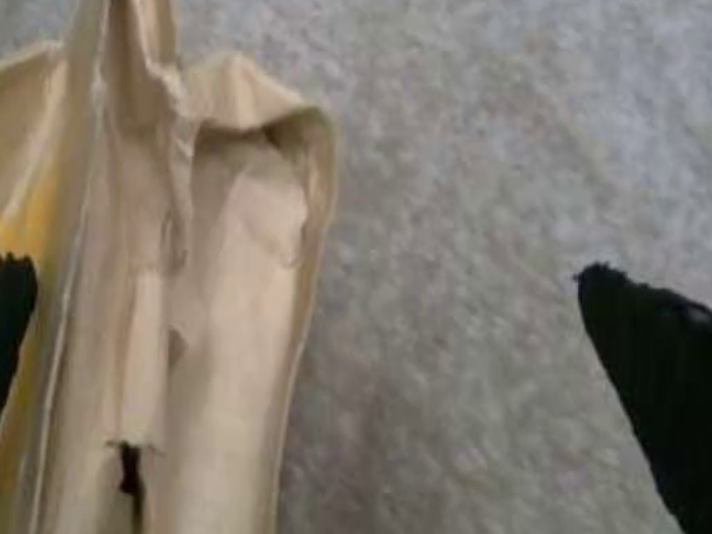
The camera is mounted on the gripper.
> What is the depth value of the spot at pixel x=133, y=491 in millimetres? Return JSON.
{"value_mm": 111}
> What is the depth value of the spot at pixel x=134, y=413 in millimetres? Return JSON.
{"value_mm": 106}
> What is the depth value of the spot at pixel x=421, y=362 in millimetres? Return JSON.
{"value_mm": 190}
